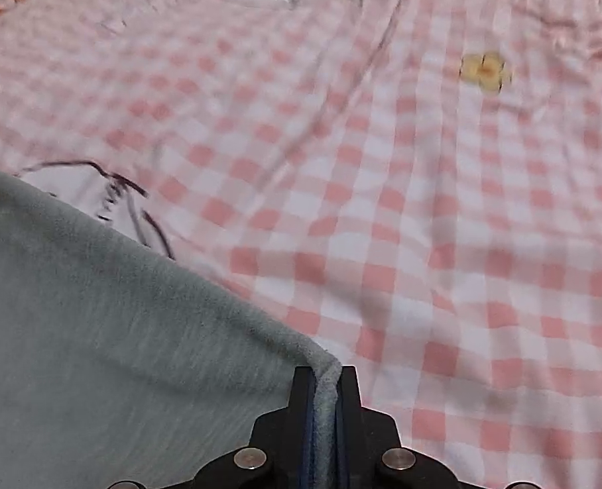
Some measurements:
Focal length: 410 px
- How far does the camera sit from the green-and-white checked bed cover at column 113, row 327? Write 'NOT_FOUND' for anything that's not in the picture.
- NOT_FOUND
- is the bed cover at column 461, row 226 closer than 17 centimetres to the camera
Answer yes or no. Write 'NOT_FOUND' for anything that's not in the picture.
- no
